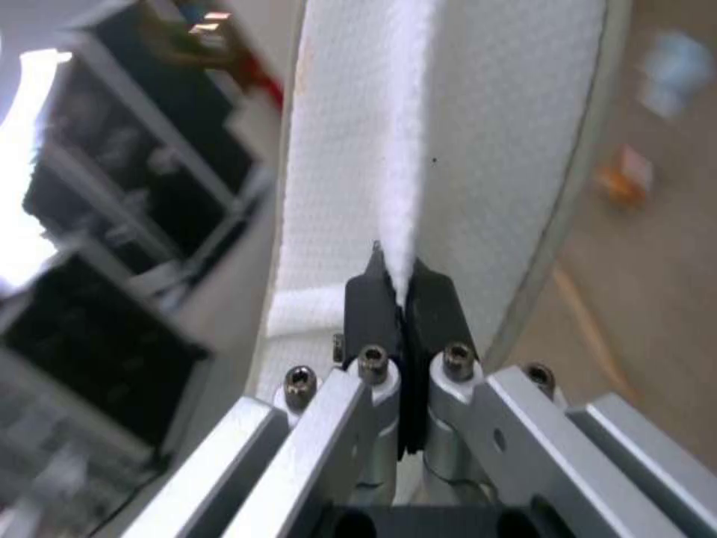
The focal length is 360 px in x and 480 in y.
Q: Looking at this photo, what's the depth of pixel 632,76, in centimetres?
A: Approximately 70.2cm.
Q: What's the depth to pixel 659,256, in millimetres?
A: It's 507mm away.
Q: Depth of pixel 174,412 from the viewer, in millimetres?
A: Looks like 1556mm.
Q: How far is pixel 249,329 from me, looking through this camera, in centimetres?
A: The depth is 161.1cm.
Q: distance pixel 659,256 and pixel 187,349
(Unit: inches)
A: Estimated: 69.6in.
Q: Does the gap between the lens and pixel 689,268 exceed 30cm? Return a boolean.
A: true
